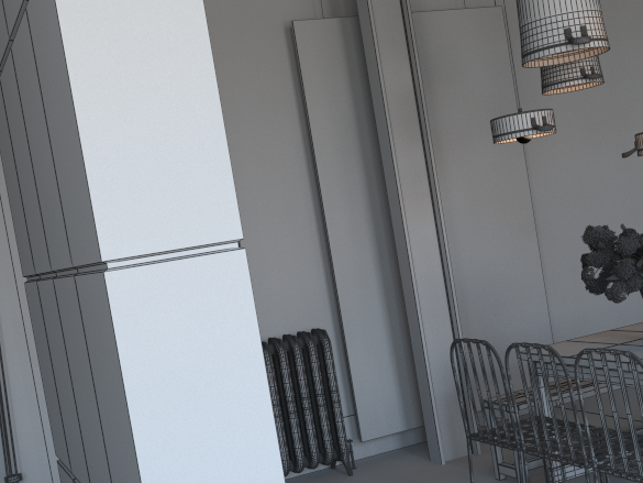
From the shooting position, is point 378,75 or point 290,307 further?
point 290,307

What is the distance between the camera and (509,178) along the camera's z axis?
7089 millimetres

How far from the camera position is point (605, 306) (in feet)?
24.8

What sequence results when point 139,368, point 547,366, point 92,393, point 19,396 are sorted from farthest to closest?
1. point 19,396
2. point 547,366
3. point 92,393
4. point 139,368

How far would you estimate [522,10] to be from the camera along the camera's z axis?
460 cm

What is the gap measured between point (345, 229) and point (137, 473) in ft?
13.5

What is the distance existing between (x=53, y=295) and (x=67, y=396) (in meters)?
0.40

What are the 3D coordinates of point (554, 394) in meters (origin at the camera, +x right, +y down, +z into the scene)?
(1.33, 0.87, 5.49)

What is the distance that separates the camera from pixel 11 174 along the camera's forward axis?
412 centimetres

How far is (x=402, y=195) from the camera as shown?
6241mm

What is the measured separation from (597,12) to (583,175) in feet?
10.4

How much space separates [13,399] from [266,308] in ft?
5.56

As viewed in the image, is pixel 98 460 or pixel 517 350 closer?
pixel 98 460

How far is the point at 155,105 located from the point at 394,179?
3.69 m

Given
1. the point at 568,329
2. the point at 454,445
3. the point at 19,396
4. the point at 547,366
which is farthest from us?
the point at 568,329

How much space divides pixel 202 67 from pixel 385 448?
462cm

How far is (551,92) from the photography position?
521 cm

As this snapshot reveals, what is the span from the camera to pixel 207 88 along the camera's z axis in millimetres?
2660

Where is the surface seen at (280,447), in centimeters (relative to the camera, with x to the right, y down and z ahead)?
(-26, 131, 615)

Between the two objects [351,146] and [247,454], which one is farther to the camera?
[351,146]

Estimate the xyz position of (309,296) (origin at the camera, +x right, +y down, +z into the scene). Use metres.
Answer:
(-0.08, 0.38, 6.63)

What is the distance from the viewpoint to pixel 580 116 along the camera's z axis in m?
7.57

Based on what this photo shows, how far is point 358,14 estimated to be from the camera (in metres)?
6.28
